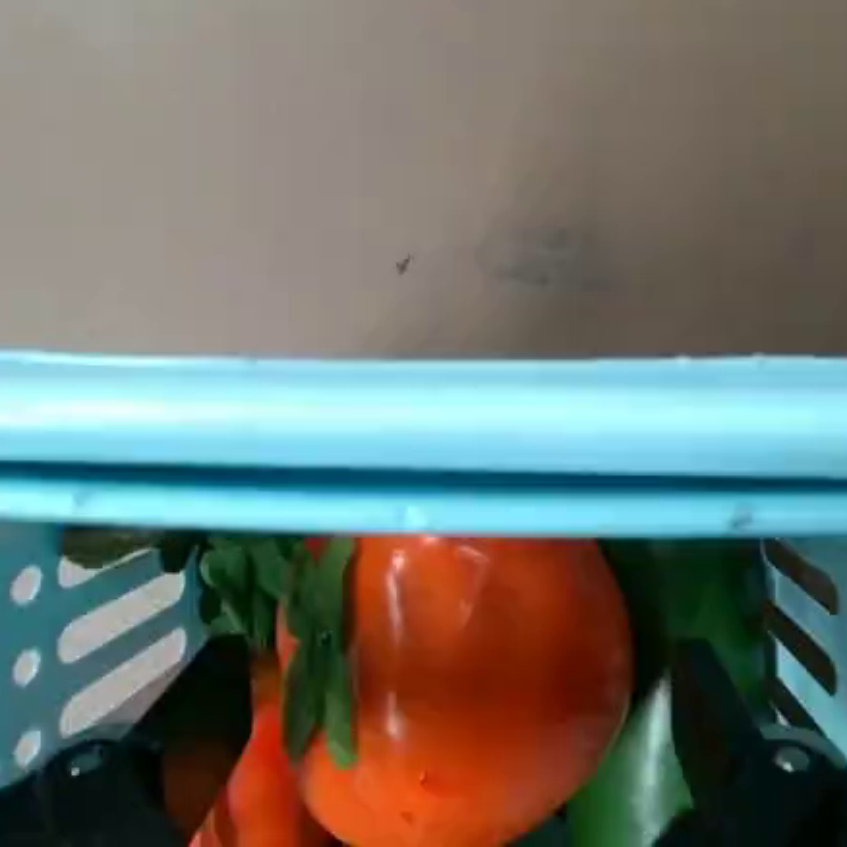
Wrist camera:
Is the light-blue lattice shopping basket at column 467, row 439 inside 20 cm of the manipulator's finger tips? yes
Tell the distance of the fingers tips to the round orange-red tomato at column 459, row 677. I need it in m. 0.017 m
